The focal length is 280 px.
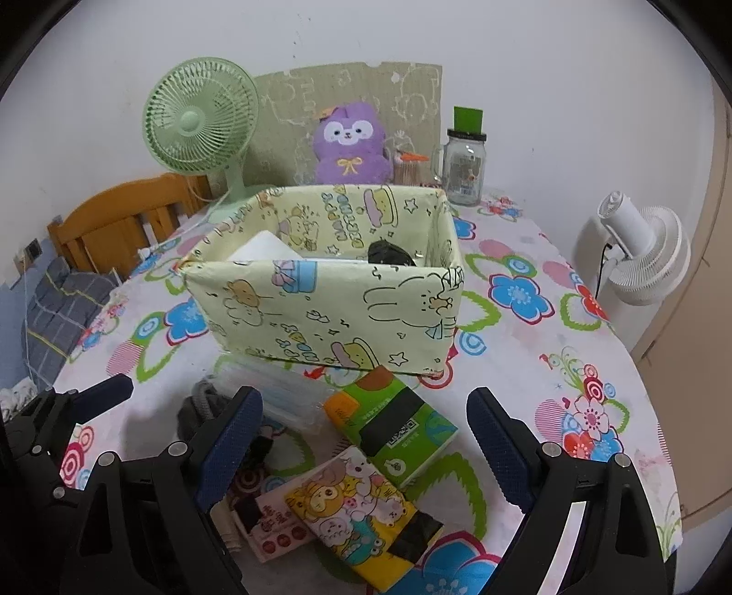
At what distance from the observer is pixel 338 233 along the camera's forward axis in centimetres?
29.1

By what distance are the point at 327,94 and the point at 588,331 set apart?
1.983ft

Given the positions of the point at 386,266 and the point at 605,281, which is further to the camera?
the point at 605,281

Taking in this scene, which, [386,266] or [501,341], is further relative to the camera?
[501,341]

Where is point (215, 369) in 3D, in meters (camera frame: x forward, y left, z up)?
(0.221, 0.131, -0.050)

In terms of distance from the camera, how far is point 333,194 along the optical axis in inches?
10.47

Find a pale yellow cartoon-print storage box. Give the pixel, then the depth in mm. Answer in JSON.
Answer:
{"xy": [330, 311], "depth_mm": 171}

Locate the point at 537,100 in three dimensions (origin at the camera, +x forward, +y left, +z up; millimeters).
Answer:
(394, -380, 465)

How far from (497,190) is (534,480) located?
2.112 feet

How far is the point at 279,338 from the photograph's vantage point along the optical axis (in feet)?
0.66

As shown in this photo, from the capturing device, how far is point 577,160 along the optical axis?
464 millimetres

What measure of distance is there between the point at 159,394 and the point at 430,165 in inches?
23.43

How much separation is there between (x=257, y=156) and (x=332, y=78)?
9.68 inches

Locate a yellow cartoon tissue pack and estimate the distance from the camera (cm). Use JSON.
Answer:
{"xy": [362, 513], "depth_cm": 11.5}

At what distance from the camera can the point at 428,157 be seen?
528mm

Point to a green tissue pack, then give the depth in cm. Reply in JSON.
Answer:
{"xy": [394, 426], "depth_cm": 15.8}

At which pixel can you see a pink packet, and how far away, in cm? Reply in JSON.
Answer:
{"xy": [279, 527], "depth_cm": 12.3}

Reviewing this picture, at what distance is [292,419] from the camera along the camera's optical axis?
0.577 feet

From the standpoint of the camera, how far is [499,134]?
0.47 meters

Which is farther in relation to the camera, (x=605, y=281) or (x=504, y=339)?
(x=605, y=281)

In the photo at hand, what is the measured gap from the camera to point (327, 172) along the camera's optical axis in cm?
45.1
